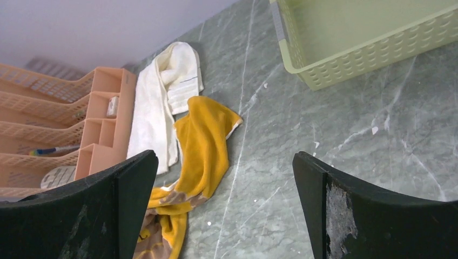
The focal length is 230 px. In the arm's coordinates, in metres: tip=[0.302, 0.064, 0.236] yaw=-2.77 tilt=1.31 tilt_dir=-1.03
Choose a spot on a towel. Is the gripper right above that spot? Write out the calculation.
Towel: at (206, 127)
Where the gripper would land: (317, 195)
Error right in the image ≈ -0.173 m
Error up in the image ≈ 0.126 m
Image right, in the arm's axes = (cos(yaw), sin(yaw)) = (cos(-2.77), sin(-2.77)) = (-0.932, -0.363)
Image up, in the arm's axes = (-sin(yaw), cos(yaw)) = (0.363, -0.932)
Move = error right · image right + error up · image up = -0.173 · (-0.932, -0.363) + 0.126 · (0.363, -0.932) = (0.207, -0.055) m
Target = tip + move = (0.302, 0.064) + (0.207, -0.055) = (0.509, 0.009) m
Distance to move = √(0.207² + (-0.055)²) = 0.214 m
Lined up (within 0.02 m)? 0.214 ≥ 0.02, so no
